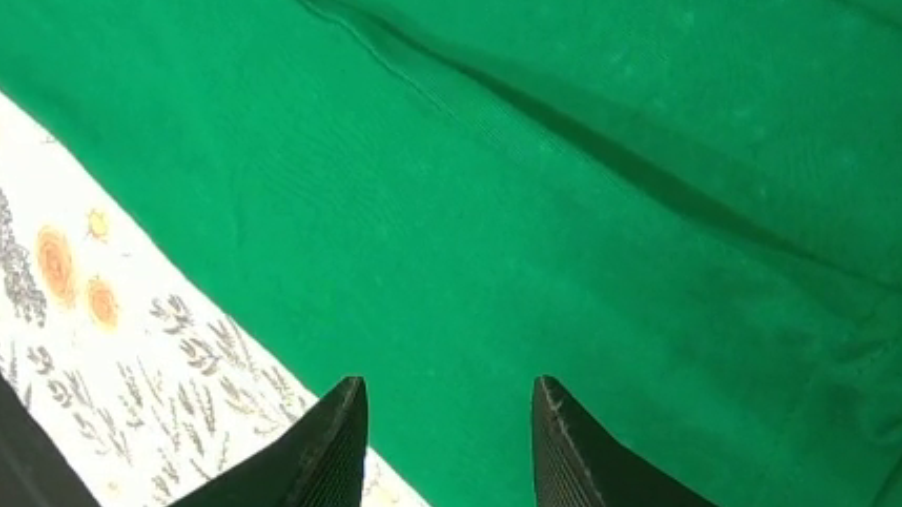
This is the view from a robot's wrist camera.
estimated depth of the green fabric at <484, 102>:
19.7 centimeters
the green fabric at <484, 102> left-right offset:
right 0.8 centimeters
